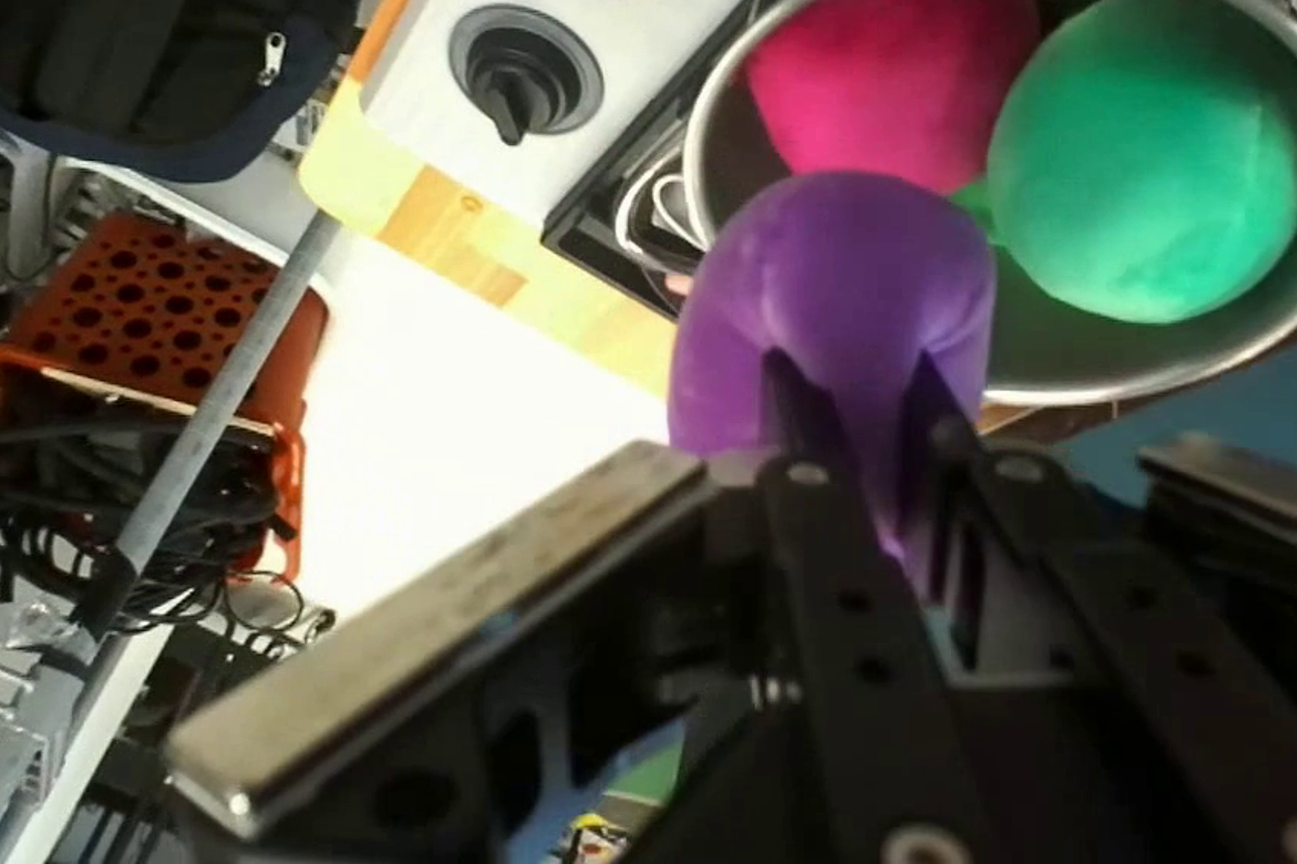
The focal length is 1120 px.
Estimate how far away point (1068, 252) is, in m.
0.205
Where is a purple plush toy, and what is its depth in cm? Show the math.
Pixel: (847, 268)
Opposite edges: (697, 275), (980, 393)
Apparent size = √((980 - 697)² + (393 - 275)²) = 307 px
True size ≈ 4.5 cm
Distance from the camera = focal length × true size / apparent size = 1120 × 4.5 / 307 = 16.4 cm
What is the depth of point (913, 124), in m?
0.228
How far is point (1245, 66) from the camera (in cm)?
19.3
